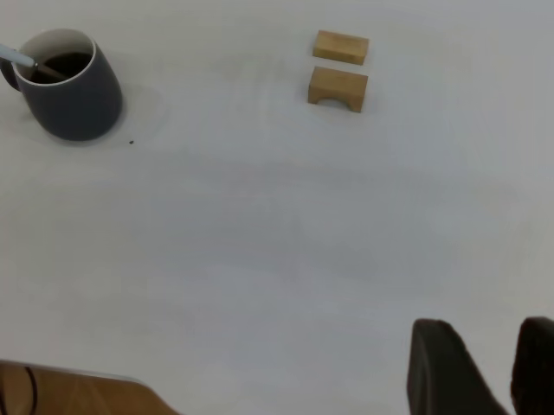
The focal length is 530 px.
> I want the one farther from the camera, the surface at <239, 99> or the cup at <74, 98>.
When the surface at <239, 99> and the cup at <74, 98> are compared by camera distance, the farther is the surface at <239, 99>.
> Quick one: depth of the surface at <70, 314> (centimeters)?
In this image, the depth of the surface at <70, 314> is roughly 47.8 centimeters.
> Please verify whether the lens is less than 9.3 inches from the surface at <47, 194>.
No
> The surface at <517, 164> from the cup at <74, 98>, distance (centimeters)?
From the surface at <517, 164> to the cup at <74, 98> it is 45.7 centimeters.
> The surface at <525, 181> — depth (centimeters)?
In this image, the depth of the surface at <525, 181> is roughly 55.0 centimeters.
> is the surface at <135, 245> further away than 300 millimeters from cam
Yes
